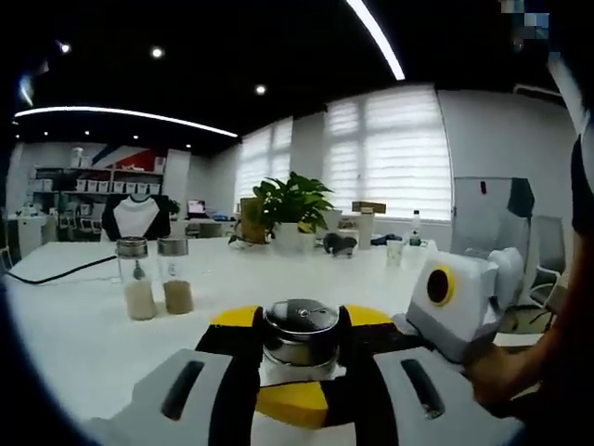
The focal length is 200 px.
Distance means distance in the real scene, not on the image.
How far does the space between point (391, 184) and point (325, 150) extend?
3.583 ft

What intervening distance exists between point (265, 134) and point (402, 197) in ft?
9.162

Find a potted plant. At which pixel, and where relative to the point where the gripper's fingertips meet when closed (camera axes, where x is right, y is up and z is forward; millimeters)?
[292,205], offset (-43, 117, 723)

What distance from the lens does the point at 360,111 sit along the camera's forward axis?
2.321 m

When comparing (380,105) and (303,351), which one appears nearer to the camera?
(303,351)

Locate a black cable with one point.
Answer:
(58,276)

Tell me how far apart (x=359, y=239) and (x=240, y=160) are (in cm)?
376.6

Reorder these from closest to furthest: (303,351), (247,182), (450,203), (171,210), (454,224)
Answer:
(303,351), (454,224), (450,203), (171,210), (247,182)

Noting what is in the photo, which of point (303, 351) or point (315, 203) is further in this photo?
point (315, 203)

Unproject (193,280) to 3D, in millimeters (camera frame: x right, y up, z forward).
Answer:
(-266, -143, 405)

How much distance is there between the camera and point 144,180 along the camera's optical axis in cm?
341.7

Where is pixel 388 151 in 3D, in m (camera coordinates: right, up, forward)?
(1.042, 0.846, 2.130)

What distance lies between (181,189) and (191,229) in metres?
1.277

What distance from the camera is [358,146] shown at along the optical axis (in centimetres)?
237.0

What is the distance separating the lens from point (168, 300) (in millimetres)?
236

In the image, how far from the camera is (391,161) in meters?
2.115

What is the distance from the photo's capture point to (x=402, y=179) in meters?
2.037

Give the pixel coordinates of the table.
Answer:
(84, 334)

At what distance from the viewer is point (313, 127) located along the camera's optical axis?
281.9cm

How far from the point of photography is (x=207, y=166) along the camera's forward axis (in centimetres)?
489.4
